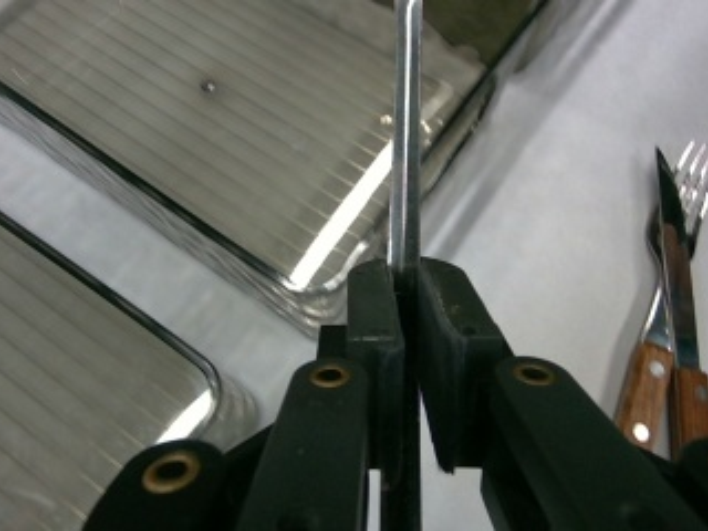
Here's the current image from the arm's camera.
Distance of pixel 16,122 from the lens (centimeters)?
Roughly 23.7 cm from the viewpoint.
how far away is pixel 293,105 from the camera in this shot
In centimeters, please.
About 24.6 cm.
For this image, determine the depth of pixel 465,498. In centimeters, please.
It's about 18.5 cm away.
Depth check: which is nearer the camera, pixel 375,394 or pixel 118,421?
The closer one is pixel 375,394.
